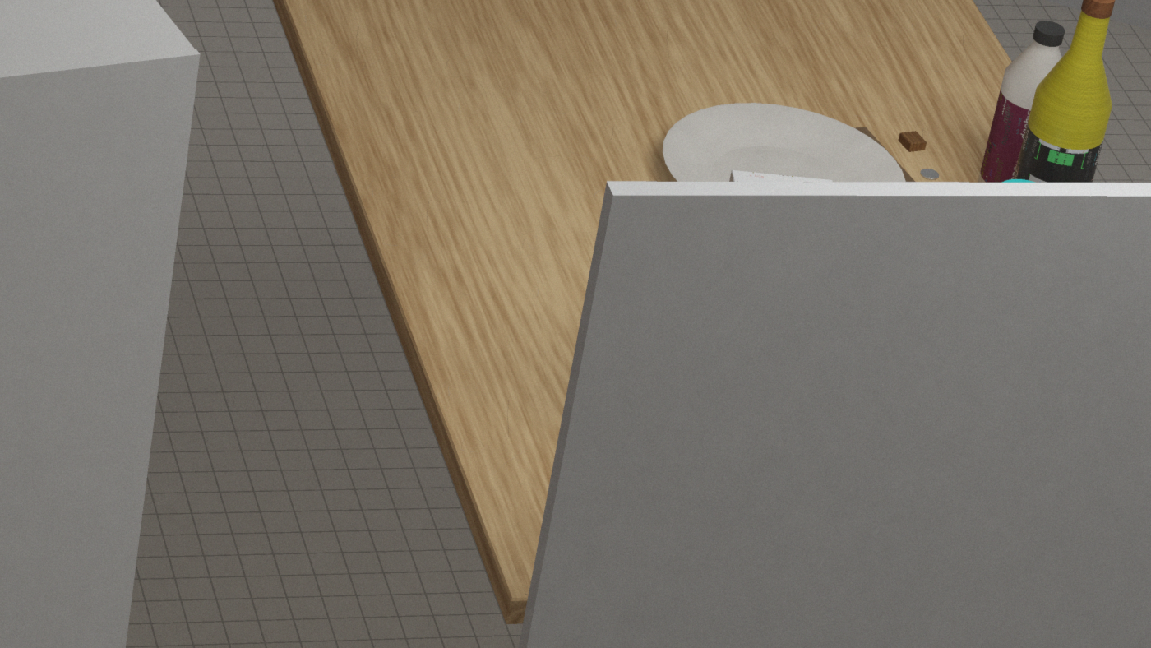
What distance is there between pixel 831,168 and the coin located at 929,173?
Around 0.11 m, point to point.

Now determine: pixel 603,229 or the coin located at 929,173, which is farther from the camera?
The coin located at 929,173 is the more distant one.

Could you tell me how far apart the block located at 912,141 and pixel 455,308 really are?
~0.62 m

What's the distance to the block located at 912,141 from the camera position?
Roughly 4.34 m.

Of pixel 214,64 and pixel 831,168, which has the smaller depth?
Pixel 831,168 is nearer.

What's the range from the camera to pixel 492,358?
I'd say 3.90 m.

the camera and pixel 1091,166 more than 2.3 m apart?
Yes.

